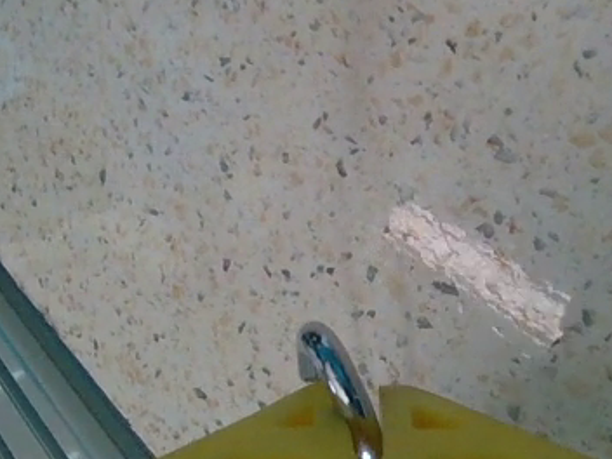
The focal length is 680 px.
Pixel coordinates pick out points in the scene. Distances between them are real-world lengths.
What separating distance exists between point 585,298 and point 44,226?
191 millimetres

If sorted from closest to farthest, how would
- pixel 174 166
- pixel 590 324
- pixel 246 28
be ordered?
pixel 590 324 → pixel 246 28 → pixel 174 166

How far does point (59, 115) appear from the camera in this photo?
0.229 m

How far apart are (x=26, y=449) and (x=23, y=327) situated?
0.046 m

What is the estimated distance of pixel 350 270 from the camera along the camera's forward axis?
14.6 centimetres

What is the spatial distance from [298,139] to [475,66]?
4.7 cm

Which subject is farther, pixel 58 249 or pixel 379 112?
pixel 58 249

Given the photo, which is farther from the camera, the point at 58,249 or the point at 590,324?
the point at 58,249

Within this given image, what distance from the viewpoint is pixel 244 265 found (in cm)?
17.0

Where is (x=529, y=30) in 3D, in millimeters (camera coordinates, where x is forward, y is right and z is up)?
(111, 38, 34)

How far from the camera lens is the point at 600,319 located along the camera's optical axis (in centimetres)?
10.8

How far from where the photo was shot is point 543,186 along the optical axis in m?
0.113

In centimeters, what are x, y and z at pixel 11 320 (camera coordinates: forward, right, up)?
(27.1, -11.1, -3.4)

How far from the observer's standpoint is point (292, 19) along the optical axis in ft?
0.491

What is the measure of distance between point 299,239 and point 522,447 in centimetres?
8.9

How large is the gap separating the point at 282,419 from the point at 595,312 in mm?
57

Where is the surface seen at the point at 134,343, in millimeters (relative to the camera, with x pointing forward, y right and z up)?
(209, -50, -33)

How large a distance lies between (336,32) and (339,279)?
0.053 m

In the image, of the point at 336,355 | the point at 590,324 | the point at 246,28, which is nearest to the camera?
the point at 336,355

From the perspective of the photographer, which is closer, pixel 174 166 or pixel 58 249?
pixel 174 166

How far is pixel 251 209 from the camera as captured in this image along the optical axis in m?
0.166

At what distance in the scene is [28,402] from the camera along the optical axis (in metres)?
0.268

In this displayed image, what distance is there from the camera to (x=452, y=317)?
0.129 metres
